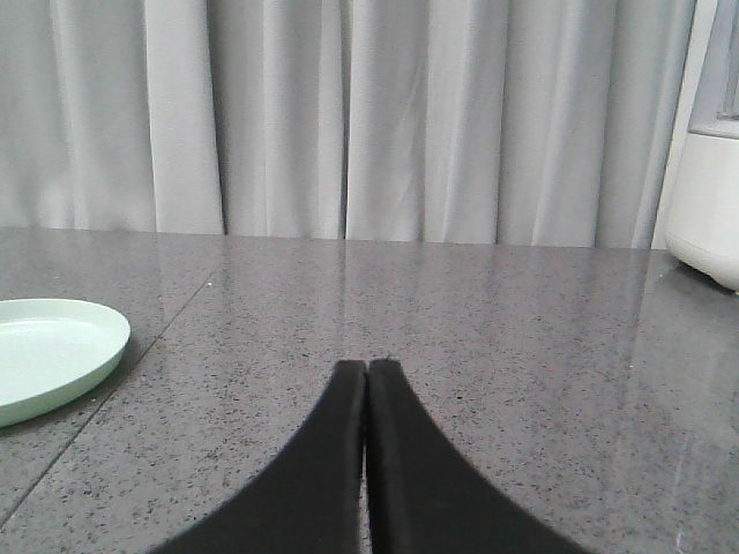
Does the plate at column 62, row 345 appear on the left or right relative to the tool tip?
left
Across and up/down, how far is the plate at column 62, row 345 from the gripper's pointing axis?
0.235 m left, then 0.157 m down
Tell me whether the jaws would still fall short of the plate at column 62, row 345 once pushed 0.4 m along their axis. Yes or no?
no
